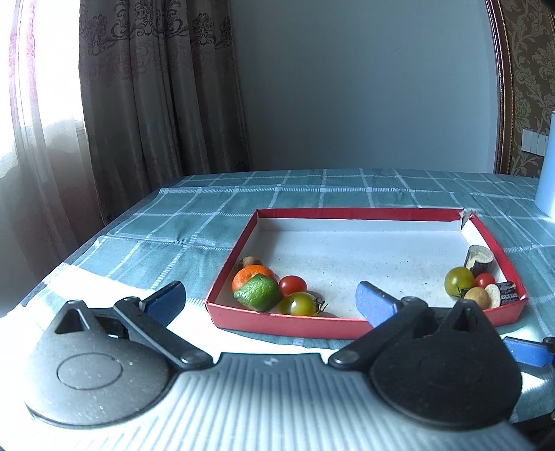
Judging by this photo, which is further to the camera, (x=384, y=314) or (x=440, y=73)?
(x=440, y=73)

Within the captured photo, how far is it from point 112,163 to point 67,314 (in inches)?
34.47

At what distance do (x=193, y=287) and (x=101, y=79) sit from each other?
841 millimetres

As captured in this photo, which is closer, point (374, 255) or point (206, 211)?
point (374, 255)

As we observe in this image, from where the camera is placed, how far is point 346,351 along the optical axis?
0.063m

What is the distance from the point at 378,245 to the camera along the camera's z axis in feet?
1.024

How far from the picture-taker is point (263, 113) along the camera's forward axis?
124.0cm

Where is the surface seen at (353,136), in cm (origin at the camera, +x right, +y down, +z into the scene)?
(37.9, -38.5, 110.9)

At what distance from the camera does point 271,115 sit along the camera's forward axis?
1.228 meters

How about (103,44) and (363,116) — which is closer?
(103,44)

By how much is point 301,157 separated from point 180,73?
0.708 meters

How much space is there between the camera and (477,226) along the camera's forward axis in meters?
0.275

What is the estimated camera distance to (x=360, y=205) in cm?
43.0

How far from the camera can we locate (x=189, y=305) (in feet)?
0.836

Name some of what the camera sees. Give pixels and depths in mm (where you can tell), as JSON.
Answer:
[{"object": "white container", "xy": [546, 167]}, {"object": "brown kiwi", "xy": [250, 261]}, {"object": "green tomato", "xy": [300, 304], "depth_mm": 203}, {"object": "shallow red box", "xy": [278, 324], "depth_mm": 200}, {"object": "red tomato", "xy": [292, 284], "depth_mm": 236}]

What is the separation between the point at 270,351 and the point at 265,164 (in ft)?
4.082

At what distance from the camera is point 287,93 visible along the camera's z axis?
1.142 m

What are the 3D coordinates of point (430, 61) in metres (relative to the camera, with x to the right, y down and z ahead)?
(0.667, -0.665, 0.777)
